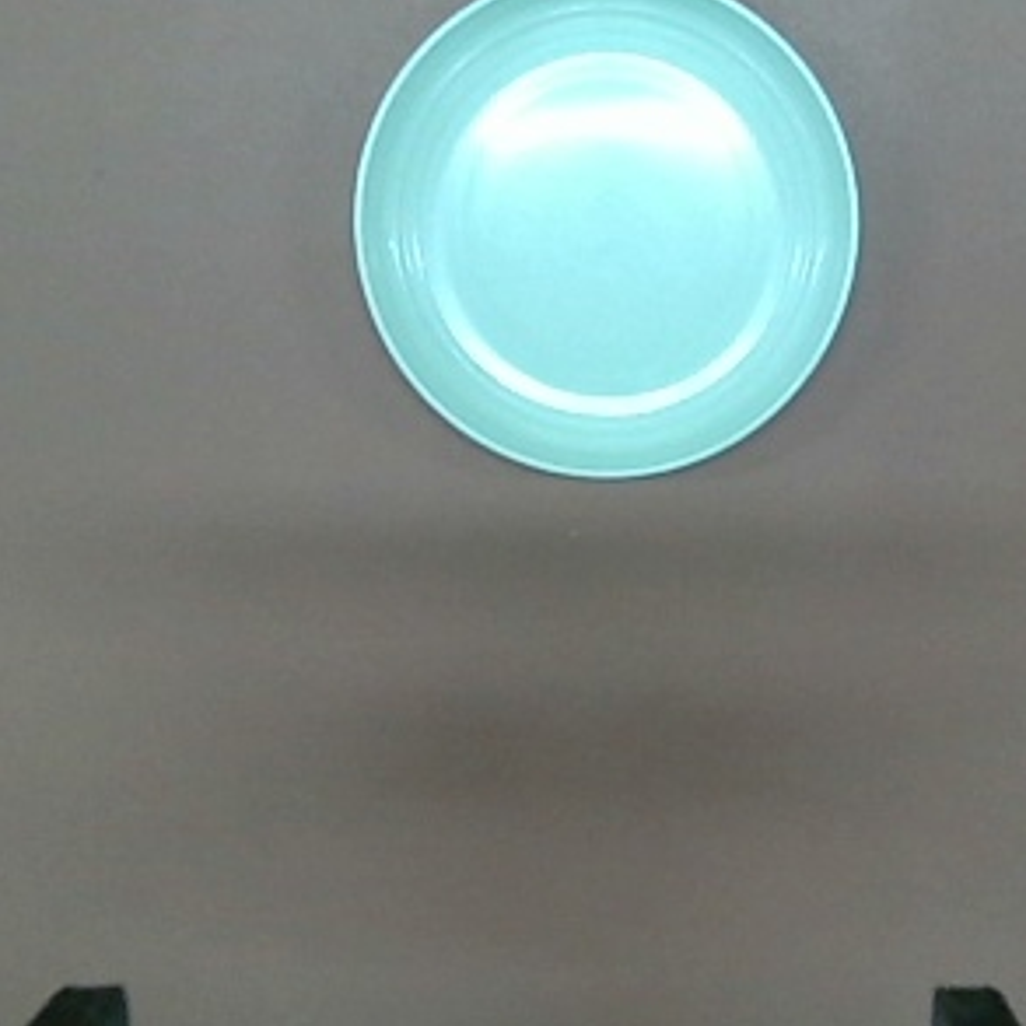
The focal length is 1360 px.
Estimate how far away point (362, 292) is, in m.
0.556
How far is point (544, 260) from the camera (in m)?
0.549
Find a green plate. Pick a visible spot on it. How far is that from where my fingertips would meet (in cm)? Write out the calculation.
Where the fingertips would meet: pixel (535, 1014), depth: about 16.4 cm
Green plate: pixel (604, 215), depth: about 54.6 cm
Ahead = object depth - fingertip depth = 54.6 - 16.4 = 38.2 cm
Right of the fingertips: about 0.4 cm
Down from the fingertips: about -17.7 cm
Distance = sqrt(ahead^2 + right^2 + down^2) = sqrt(38.2^2 + 0.4^2 + (-17.7)^2) = 42.1 cm
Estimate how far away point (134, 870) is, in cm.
60.3
